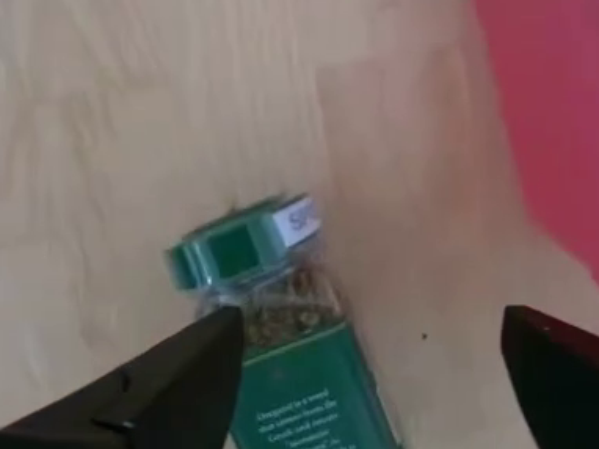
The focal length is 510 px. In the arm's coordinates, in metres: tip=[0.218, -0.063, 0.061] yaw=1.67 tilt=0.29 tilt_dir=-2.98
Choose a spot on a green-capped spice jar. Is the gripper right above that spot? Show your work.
Green-capped spice jar: pixel (295, 385)
Spot straight below the gripper: (357, 279)
Error right in the picture ~ -0.017 m
Error up in the picture ~ -0.021 m
Picture right, in the arm's axes = (cos(yaw), sin(yaw)) = (cos(1.67), sin(1.67)) = (-0.099, 0.995)
Picture up, in the arm's axes = (-sin(yaw), cos(yaw)) = (-0.995, -0.099)
Move = error right * picture right + error up * picture up = -0.017 * (-0.099, 0.995) + (-0.021) * (-0.995, -0.099) = (0.023, -0.015) m
New position = tip + move = (0.218, -0.063) + (0.023, -0.015) = (0.241, -0.078) m
Distance to move = sqrt(0.023**2 + (-0.015)**2) = 0.027 m
Lined up (within 0.02 m)? 0.027 >= 0.02, so no
